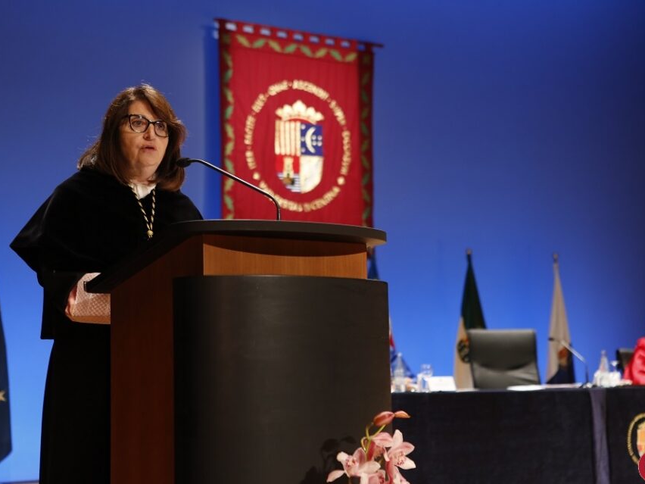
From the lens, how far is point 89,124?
6430 mm

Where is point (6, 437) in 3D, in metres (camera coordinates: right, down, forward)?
(-2.06, 1.27, 5.64)

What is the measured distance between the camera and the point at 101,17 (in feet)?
21.4

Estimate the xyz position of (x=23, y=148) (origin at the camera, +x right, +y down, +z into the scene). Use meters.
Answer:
(-2.14, -0.67, 6.21)

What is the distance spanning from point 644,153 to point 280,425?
333 inches

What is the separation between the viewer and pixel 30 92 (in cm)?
626

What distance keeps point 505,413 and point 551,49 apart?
5453 millimetres

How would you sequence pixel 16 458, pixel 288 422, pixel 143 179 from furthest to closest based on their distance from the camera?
pixel 16 458
pixel 143 179
pixel 288 422

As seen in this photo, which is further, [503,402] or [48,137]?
[48,137]

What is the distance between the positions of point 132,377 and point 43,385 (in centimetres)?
498

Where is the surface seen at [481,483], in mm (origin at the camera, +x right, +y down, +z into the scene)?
(702, 1064, 3840)

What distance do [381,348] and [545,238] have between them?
7.17m

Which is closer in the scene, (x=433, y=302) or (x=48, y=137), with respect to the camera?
(x=48, y=137)

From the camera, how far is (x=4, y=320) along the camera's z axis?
19.7 feet

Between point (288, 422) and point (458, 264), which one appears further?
point (458, 264)

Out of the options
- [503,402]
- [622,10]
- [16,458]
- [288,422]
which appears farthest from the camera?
[622,10]

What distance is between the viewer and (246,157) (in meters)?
6.89

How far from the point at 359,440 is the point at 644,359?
5.15 m

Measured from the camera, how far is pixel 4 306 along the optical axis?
602 centimetres

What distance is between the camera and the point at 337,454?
4.33ft

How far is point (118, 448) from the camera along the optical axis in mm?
1572

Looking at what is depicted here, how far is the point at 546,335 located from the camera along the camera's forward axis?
317 inches

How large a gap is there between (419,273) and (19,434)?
3.58m
